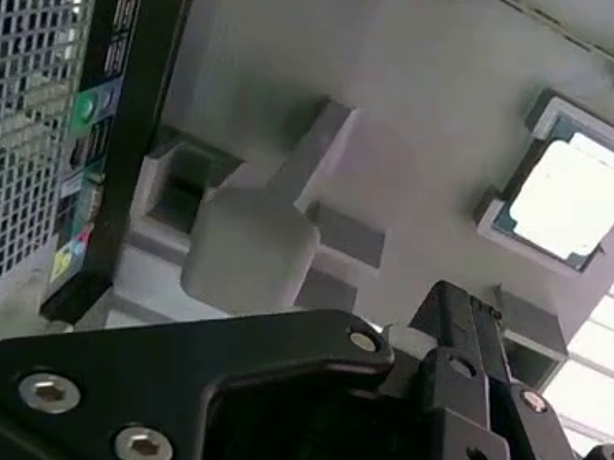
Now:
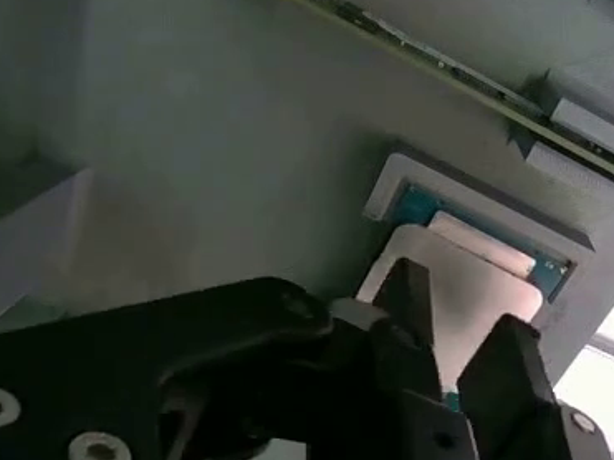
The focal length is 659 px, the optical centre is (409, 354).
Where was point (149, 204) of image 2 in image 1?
[392, 131]
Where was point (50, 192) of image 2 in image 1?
[348, 120]
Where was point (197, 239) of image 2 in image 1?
[419, 154]
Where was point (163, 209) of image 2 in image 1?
[400, 134]
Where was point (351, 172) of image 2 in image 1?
[520, 111]
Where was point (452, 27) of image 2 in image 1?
[590, 24]
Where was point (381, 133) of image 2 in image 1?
[541, 87]
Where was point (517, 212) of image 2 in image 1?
out of view
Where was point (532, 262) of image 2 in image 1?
out of view
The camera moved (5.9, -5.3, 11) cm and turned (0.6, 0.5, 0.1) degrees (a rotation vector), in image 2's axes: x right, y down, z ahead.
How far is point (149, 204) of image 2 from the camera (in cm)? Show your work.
In image 1: (392, 131)
Lens distortion: small
Without the rotation = (392, 131) rotated by (-0.6, -0.5, -0.1) degrees = (386, 139)
Parallax in x = 386 - 149 = 237 px
Pixels from centre = 386 - 409 = -23 px
Depth = (focal length * move right - pixels from centre * move ahead) / parallax = (659 * 5.9 - (-23) * 11) / 237 = (3888.1 - (-253)) / 237 = 4141.1 / 237 = 17.5 cm
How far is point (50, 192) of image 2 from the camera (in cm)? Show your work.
In image 1: (348, 120)
Lens distortion: small
Without the rotation = (348, 120) rotated by (-0.6, -0.5, -0.1) degrees = (342, 128)
Parallax in x = 342 - 50 = 292 px
Pixels from centre = 342 - 409 = -67 px
Depth = (focal length * move right - pixels from centre * move ahead) / parallax = (659 * 5.9 - (-67) * 11) / 292 = (3888.1 - (-737)) / 292 = 4625.1 / 292 = 15.8 cm
